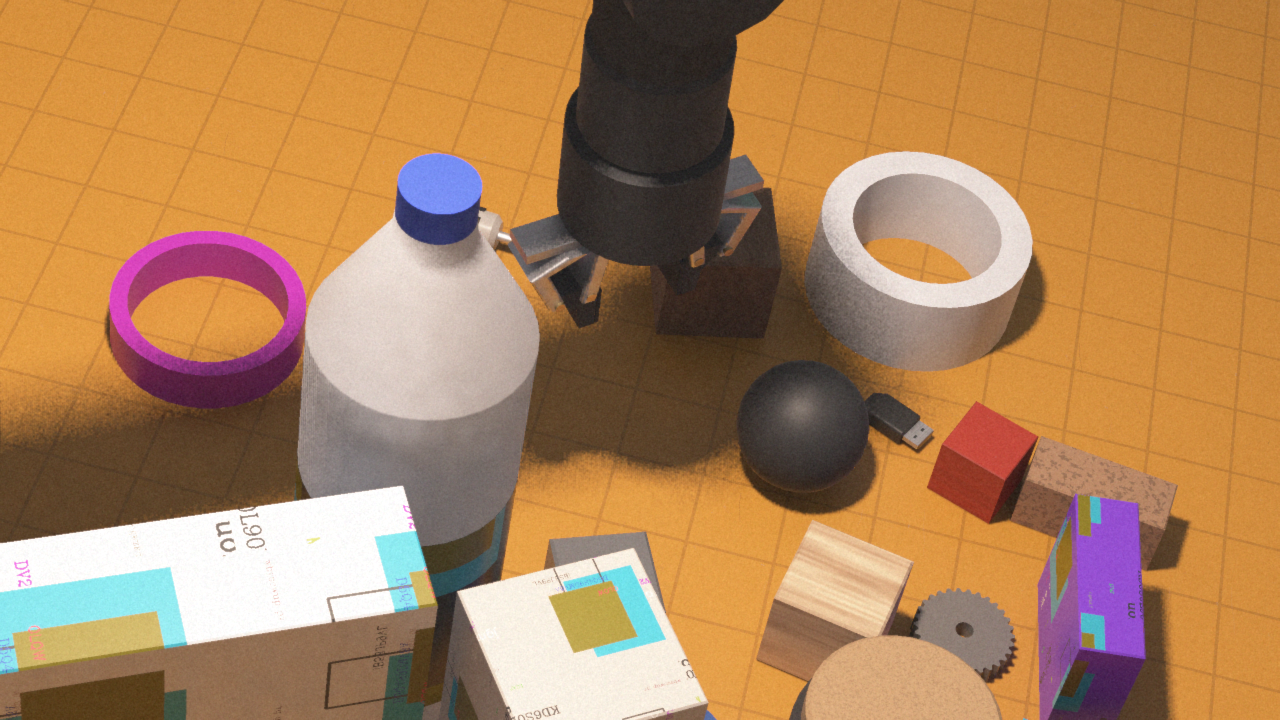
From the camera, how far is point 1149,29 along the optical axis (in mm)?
1551

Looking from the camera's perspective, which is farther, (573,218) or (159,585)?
(573,218)

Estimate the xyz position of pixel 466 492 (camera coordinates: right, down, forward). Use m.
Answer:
(-0.066, 0.051, 1.031)

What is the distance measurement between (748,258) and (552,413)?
4.78 inches

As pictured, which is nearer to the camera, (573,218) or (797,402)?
(573,218)

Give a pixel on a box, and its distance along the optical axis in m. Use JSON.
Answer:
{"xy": [1094, 478], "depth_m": 1.279}

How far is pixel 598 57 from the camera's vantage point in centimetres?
107.3

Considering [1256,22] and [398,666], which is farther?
[1256,22]

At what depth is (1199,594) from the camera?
1284 millimetres

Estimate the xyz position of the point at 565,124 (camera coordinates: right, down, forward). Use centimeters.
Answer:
(-3.1, -9.7, 111.9)

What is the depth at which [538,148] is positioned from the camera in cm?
142.0

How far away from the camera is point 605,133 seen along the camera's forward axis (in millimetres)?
1094

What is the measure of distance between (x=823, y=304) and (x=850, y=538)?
0.179m

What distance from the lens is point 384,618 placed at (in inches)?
37.68

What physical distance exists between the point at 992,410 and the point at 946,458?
35mm

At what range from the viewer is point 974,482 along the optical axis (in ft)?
4.207

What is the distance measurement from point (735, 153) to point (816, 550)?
30.3cm

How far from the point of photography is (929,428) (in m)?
1.320
